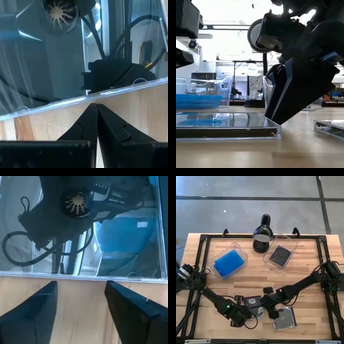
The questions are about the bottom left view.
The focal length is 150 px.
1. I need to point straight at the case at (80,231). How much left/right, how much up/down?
0.00 m left; 0.04 m up
